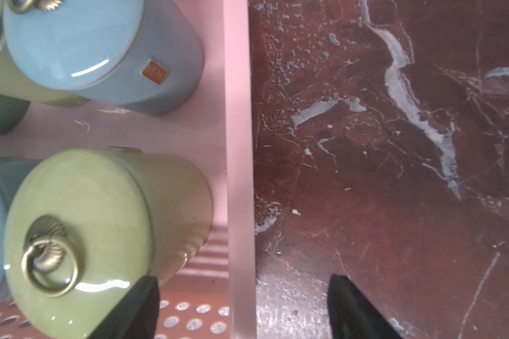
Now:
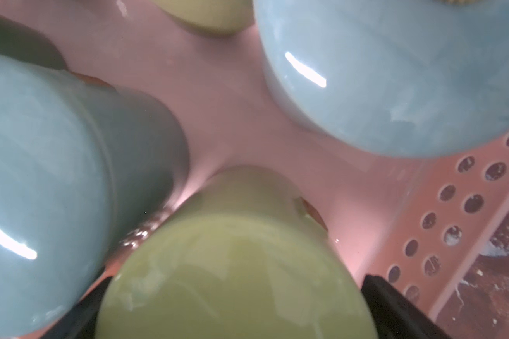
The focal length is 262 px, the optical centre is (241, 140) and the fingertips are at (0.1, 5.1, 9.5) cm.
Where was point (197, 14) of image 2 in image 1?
[46, 96]
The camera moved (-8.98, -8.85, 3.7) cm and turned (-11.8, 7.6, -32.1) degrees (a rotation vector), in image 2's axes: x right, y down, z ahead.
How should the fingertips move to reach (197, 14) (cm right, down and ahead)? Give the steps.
Match in image 1: (46, 96)
Lens distortion: small
Without the rotation = (46, 96) rotated by (11.8, -7.6, 32.1) degrees = (46, -103)
Disparity in x = 46 - 197 = -151 px
Pixels from centre = 46 - 241 = -195 px
Depth = (focal length · move right - pixels from centre · move ahead) / disparity = (262 · (-8.98) - (-195) · 3.7) / (-151) = (-2352.76 - (-721.5)) / (-151) = -1631.26 / (-151) = 10.8 cm
Right of the camera ≈ -1.8 cm
Down from the camera ≈ -4.8 cm
Offset = (right, down, depth) - fingertips = (-1.8, -4.8, 10.8) - (0.1, 5.1, 9.5) = (-1.9, -9.9, 1.3) cm
Is that point where the fingertips would close? no
